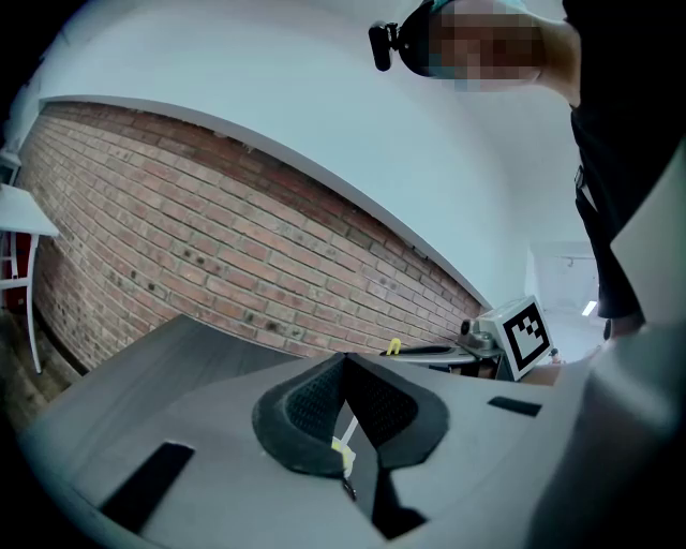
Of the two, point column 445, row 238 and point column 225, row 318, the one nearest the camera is point column 225, row 318.
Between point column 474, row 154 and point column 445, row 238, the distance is 91.0 cm.
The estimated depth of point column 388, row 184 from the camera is 58.5 cm.
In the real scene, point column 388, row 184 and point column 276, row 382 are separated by 69.2 cm, point to point.
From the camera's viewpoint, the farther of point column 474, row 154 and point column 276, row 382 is point column 474, row 154.
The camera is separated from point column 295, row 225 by 59.6 cm.
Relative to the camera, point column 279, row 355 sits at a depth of 56.5 cm.
